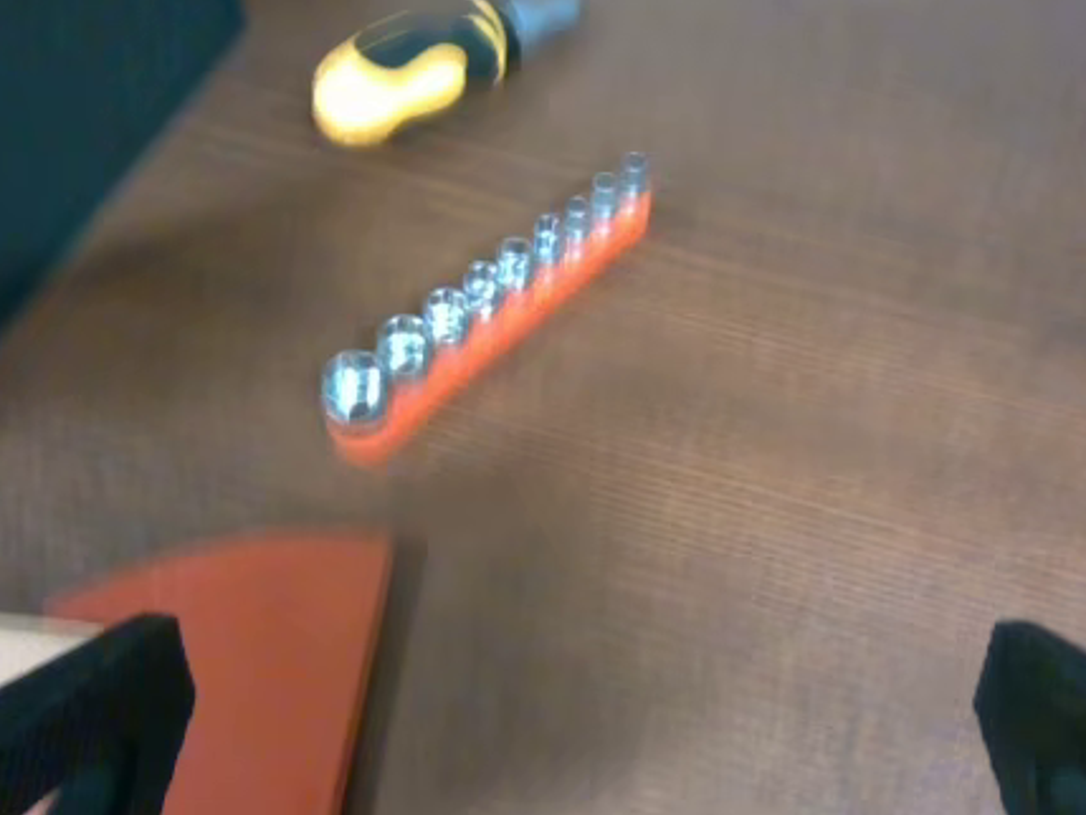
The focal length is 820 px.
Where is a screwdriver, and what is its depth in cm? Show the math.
Position in the image: (396, 74)
Edge pixels: (427, 14), (465, 91)
Apparent span = √((465 − 427)² + (91 − 14)²) = 86 px
Physical span ≈ 2.7 cm
Depth = focal length × physical span / apparent span = 820 × 2.7 / 86 = 25.7 cm
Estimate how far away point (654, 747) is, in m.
0.180
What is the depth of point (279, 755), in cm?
17.0
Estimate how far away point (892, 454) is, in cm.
22.4
